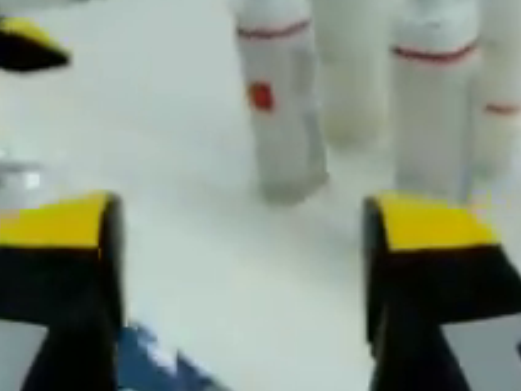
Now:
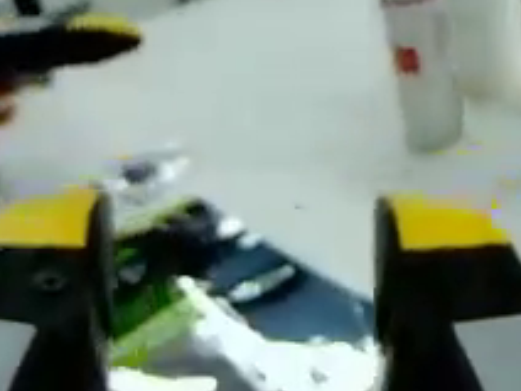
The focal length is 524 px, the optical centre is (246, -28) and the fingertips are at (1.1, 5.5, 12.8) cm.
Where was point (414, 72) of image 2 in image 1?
[267, 110]
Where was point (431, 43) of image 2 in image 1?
[289, 81]
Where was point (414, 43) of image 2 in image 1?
[269, 79]
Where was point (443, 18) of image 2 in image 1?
[306, 55]
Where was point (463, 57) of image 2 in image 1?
[329, 98]
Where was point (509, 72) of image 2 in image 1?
[377, 121]
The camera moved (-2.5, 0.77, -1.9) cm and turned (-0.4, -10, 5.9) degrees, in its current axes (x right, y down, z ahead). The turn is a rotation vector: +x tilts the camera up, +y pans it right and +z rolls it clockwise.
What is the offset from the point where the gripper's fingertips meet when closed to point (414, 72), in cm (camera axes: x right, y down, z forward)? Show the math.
Same point in image 1: (267, 110)
Lens distortion: too large to triangulate
Depth ~ 23.3 cm
Right of the camera ~ 7.8 cm
Down from the camera ~ 4.7 cm
From the fingertips = (right, down, depth) - fingertips = (7.8, 4.7, 23.3) - (1.1, 5.5, 12.8) = (6.7, -0.8, 10.5) cm
Between the fingers? no
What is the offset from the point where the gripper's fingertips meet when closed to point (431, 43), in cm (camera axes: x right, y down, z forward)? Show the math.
Same point in image 1: (289, 81)
Lens distortion: too large to triangulate
Depth ~ 22.8 cm
Right of the camera ~ 8.5 cm
Down from the camera ~ 3.2 cm
From the fingertips = (right, down, depth) - fingertips = (8.5, 3.2, 22.8) - (1.1, 5.5, 12.8) = (7.4, -2.3, 10.0) cm
Between the fingers? no
